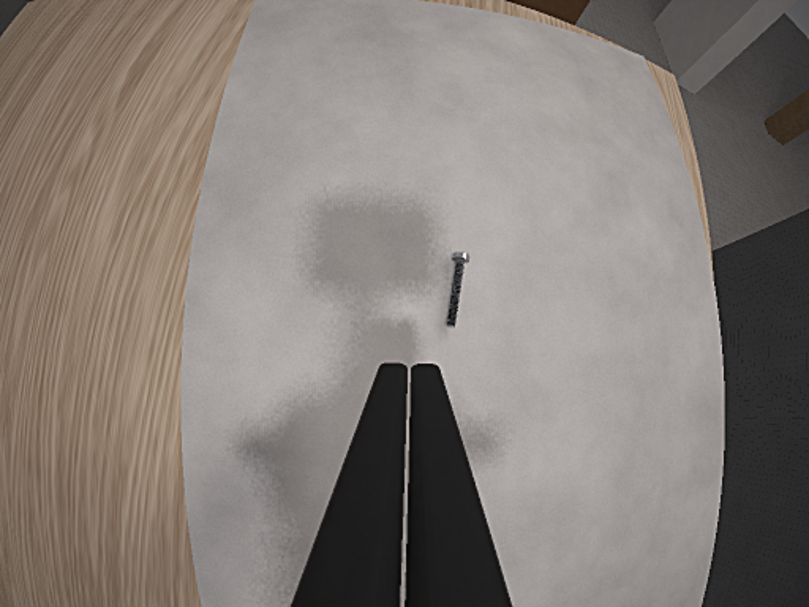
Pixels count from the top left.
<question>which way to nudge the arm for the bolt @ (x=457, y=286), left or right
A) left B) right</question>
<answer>B)</answer>
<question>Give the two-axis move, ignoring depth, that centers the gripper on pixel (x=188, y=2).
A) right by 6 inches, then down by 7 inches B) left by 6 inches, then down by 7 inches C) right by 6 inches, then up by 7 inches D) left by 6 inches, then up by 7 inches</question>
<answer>D)</answer>
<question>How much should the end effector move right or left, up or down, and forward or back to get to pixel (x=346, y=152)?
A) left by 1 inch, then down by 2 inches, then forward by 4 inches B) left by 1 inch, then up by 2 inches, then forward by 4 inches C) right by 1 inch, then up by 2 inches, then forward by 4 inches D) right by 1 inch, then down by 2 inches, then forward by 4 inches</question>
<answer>B)</answer>
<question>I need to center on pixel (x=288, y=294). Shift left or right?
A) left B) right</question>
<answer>A)</answer>
